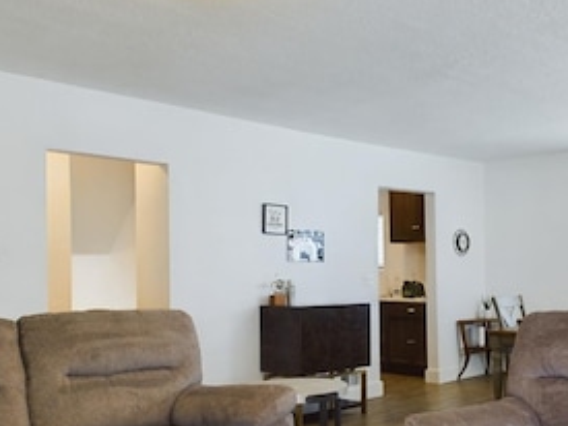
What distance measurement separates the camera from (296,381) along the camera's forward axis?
4284 mm

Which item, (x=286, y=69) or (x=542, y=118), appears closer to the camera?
(x=286, y=69)

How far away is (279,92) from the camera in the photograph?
4914 mm

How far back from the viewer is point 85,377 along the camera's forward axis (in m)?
3.31

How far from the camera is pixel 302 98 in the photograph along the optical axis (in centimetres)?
506

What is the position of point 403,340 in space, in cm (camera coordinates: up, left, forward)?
(-144, -138, 785)

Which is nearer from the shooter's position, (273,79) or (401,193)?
(273,79)

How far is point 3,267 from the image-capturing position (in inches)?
182

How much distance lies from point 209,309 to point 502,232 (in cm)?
384

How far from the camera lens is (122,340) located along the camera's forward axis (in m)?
3.43

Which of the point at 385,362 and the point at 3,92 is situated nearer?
the point at 3,92

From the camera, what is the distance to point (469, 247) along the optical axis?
7772 millimetres

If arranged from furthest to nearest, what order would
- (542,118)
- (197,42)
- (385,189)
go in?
1. (385,189)
2. (542,118)
3. (197,42)

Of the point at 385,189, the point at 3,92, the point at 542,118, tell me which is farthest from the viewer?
the point at 385,189

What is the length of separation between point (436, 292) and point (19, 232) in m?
4.29

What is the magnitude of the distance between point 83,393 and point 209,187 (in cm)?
260

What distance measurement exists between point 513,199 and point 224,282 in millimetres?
3744

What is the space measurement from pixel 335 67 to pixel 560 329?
2.14m

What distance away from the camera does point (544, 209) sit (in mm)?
7382

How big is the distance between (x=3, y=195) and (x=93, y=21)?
1.49 metres

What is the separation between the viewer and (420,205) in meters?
7.93

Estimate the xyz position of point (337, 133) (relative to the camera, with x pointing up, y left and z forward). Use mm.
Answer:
(715, -503, 6316)

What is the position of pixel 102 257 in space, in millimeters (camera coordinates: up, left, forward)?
(-423, 1680, 7016)
